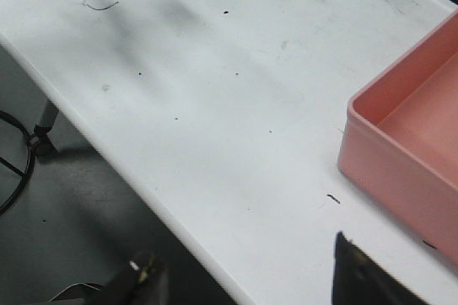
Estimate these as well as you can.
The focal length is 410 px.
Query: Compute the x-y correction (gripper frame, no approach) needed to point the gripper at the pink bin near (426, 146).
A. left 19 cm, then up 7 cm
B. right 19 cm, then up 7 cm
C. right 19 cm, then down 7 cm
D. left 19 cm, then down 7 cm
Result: C
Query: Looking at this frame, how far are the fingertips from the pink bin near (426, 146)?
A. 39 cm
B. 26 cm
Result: A
